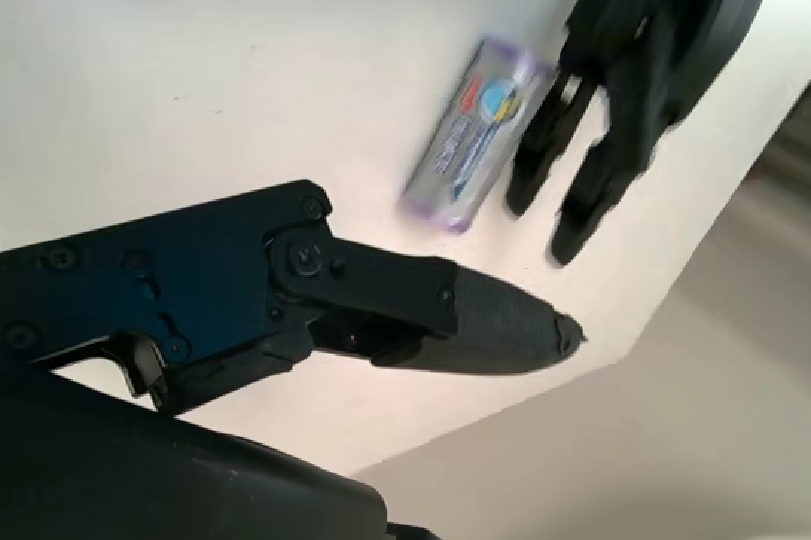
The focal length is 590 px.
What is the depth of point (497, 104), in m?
0.34
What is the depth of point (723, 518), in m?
0.72
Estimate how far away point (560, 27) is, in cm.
37.6
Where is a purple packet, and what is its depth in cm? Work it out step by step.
Location: (478, 131)
Edge pixels: (433, 223), (523, 47)
Apparent size = sqrt((523 - 433)**2 + (223 - 47)**2) = 198 px
True size ~ 11.4 cm
Depth = focal length * true size / apparent size = 590 * 11.4 / 198 = 34.0 cm
